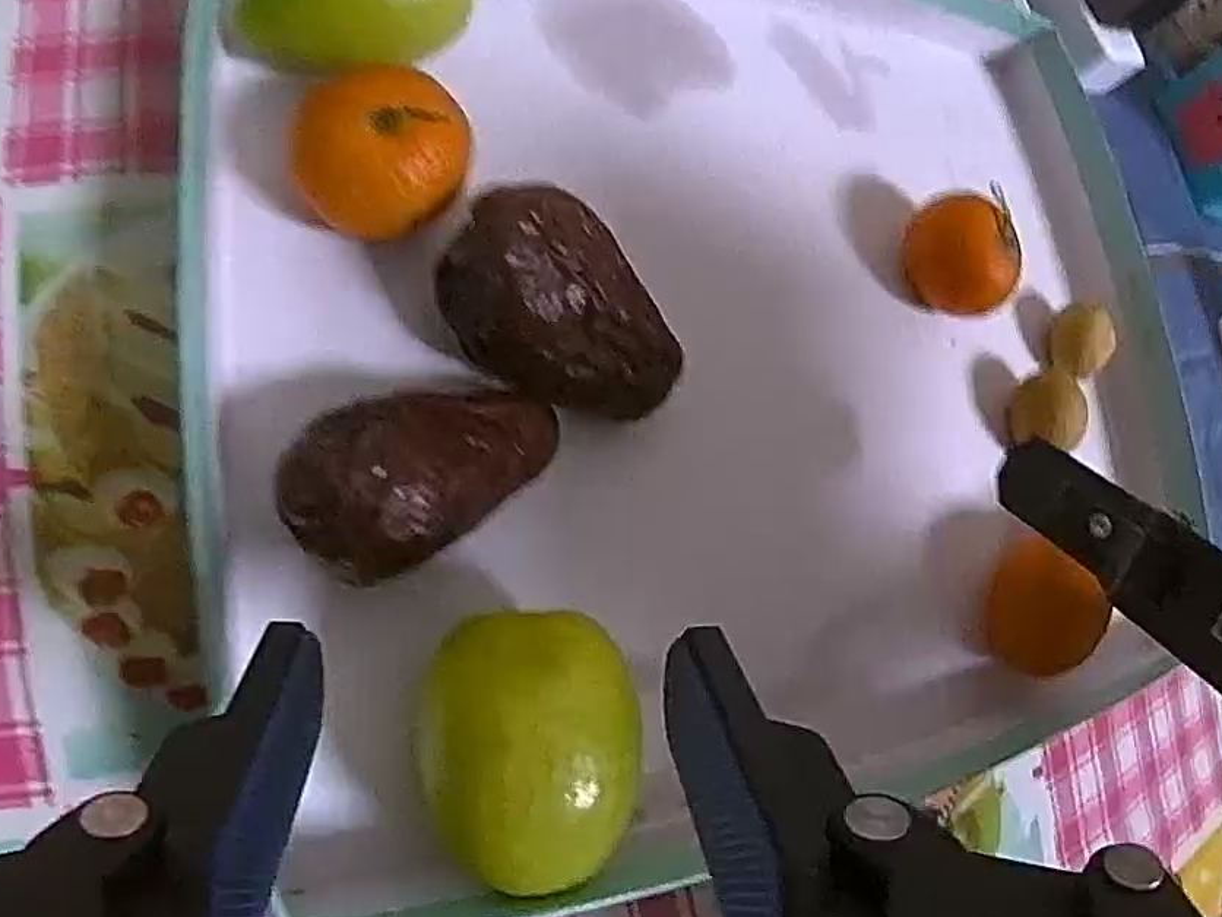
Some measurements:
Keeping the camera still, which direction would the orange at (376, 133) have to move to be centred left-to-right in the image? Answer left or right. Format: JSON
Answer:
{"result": "right"}
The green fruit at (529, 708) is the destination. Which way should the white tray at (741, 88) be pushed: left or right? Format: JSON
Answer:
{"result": "left"}
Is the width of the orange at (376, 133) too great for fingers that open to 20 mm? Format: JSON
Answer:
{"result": true}
